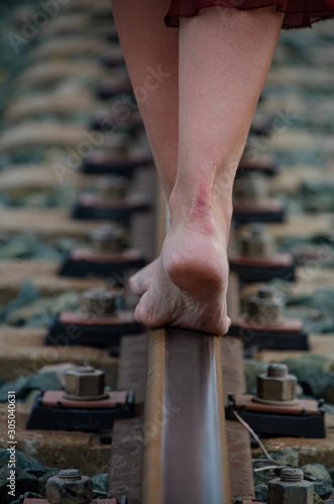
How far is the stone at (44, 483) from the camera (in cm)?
274.8
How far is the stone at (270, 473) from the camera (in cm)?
281.7
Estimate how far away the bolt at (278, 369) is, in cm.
288.7
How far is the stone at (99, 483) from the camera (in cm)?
276.2
